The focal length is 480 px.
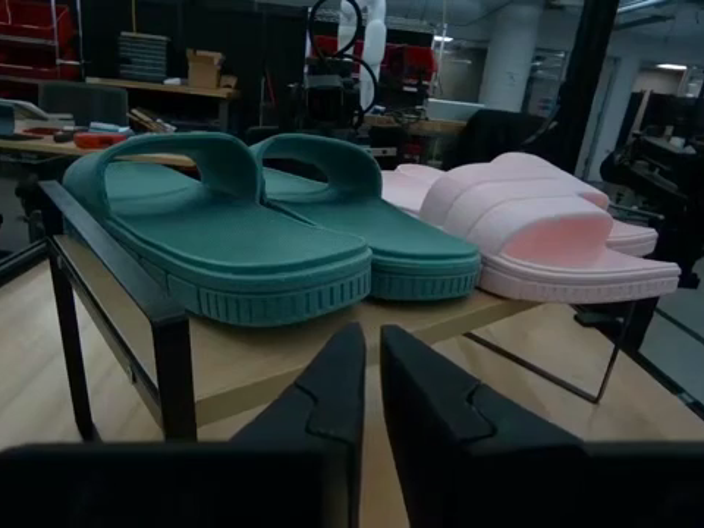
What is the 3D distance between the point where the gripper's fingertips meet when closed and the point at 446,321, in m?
0.143

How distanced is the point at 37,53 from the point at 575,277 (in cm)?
556.4

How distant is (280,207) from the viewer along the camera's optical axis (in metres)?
0.302

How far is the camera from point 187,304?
19.8 cm

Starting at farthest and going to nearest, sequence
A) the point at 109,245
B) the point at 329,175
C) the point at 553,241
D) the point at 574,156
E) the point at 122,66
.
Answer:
the point at 122,66 → the point at 574,156 → the point at 329,175 → the point at 553,241 → the point at 109,245

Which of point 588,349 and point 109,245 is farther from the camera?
point 588,349

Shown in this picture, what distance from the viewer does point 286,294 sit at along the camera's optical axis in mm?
185

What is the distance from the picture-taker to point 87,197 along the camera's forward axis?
243 millimetres

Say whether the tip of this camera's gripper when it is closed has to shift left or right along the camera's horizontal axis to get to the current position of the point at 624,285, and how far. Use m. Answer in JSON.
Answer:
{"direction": "right", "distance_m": 0.145}

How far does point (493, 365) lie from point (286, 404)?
0.469 meters

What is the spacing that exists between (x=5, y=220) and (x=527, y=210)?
3138 millimetres

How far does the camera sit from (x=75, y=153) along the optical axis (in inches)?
76.69

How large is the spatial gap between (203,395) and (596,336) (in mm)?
573

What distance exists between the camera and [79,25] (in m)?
4.618

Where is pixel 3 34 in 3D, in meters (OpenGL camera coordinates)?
(-3.239, 2.132, -4.228)

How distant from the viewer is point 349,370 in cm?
8.0

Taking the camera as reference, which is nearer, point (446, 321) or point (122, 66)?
point (446, 321)

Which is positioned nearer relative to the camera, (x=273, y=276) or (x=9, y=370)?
(x=273, y=276)

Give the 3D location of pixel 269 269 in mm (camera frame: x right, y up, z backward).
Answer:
(-33, -2, -187)

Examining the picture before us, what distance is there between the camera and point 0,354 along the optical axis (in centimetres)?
40.2

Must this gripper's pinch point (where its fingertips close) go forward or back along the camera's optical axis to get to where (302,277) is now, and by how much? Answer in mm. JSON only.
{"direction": "forward", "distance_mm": 77}

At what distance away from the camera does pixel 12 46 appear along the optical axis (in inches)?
169.10

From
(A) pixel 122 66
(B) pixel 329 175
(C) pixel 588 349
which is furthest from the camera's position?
(A) pixel 122 66

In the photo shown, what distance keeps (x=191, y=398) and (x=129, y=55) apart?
562.5cm

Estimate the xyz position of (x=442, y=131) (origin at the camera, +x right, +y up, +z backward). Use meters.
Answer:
(0.489, 0.727, -2.637)

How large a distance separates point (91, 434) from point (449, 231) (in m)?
0.289

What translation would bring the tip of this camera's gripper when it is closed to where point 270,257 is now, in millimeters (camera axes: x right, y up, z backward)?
(-39, 23, -87)
